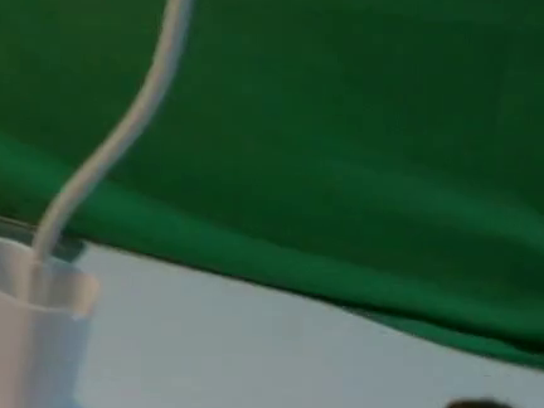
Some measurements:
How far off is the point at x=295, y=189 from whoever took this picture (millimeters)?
681 millimeters, roughly.
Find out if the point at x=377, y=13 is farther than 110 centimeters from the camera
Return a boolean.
False
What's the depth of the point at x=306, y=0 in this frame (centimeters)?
That's 65.2 centimeters.
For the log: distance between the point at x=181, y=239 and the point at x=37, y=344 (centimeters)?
Estimated: 25.5 centimeters.
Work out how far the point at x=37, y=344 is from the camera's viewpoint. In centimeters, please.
Its depth is about 44.6 centimeters.
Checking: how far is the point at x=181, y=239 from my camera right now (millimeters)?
Depth: 695 millimeters.
